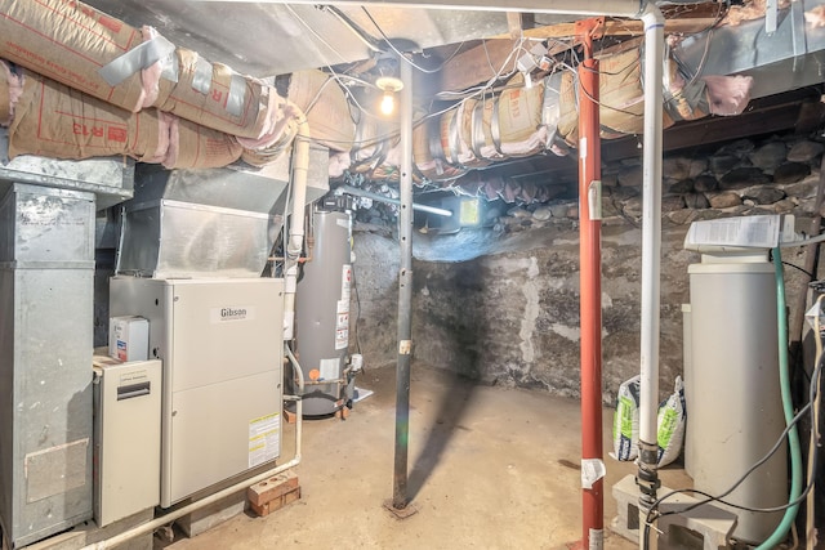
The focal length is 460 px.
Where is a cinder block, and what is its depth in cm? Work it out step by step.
Pixel: (213, 514)
Edge pixels: (182, 530), (245, 499)
Apparent span = √((245 − 182)² + (530 − 499)²) = 70 px
Physical span ≈ 26.6 cm
Distance = focal length × physical span / apparent span = 460 × 26.6 / 70 = 174.8 cm
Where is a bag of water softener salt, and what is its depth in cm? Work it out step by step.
Pixel: (670, 425)
Edge pixels: (664, 465), (678, 376)
Apparent span = √((678 − 664)² + (465 − 376)²) = 90 px
Physical span ≈ 42.0 cm
Distance = focal length × physical span / apparent span = 460 × 42.0 / 90 = 214.7 cm
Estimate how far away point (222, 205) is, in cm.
190.6
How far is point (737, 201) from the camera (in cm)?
262.9
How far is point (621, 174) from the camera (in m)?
3.098
